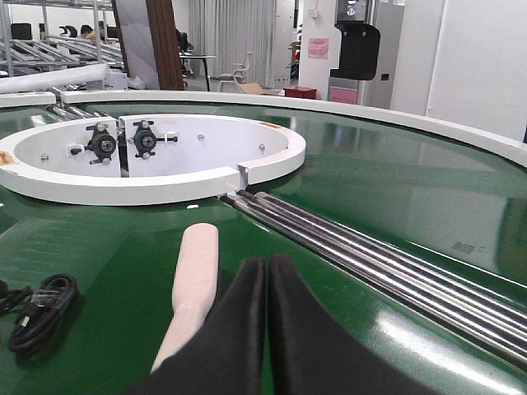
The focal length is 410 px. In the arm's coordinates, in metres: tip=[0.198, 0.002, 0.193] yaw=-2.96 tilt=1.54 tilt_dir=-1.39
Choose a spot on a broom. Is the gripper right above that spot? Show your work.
Broom: at (195, 271)
Where the gripper would land: below the picture
Offset right in the picture: about -0.050 m
Offset up in the picture: about 0.202 m
Picture right, in the arm's axes = (cos(yaw), sin(yaw)) = (cos(-2.96), sin(-2.96)) = (-0.984, -0.181)
Picture up, in the arm's axes = (-sin(yaw), cos(yaw)) = (0.181, -0.984)
Move = offset right * picture right + offset up * picture up = -0.050 * (-0.984, -0.181) + 0.202 * (0.181, -0.984) = (0.086, -0.190) m
Target = tip + move = (0.198, 0.002) + (0.086, -0.190) = (0.284, -0.188) m
Length of the move = sqrt(0.086^2 + (-0.190)^2) = 0.209 m
Lined up (within 0.02 m)? 0.209 >= 0.02, so no
